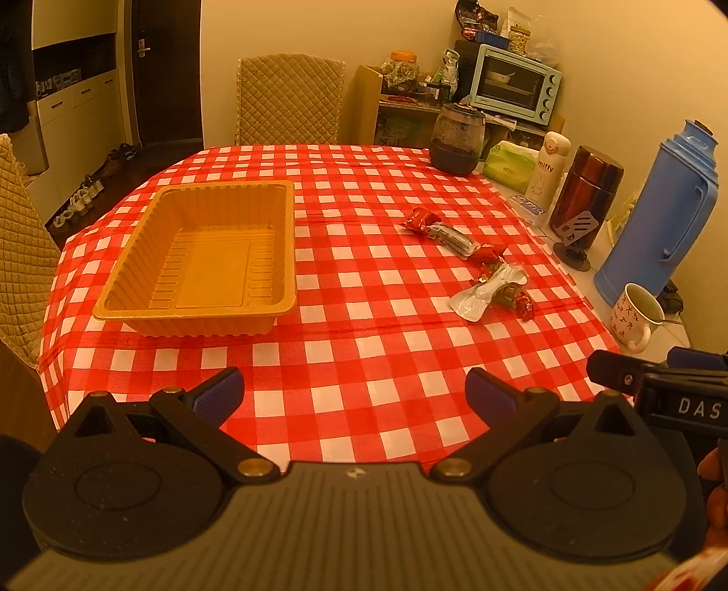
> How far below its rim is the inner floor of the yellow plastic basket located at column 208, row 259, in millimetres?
around 63 mm
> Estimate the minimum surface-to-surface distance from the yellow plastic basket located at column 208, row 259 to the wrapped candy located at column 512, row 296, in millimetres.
around 266 mm
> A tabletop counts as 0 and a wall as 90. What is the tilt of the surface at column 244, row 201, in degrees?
around 74°
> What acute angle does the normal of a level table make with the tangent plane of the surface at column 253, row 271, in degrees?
around 90°
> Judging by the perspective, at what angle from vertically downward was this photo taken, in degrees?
around 46°
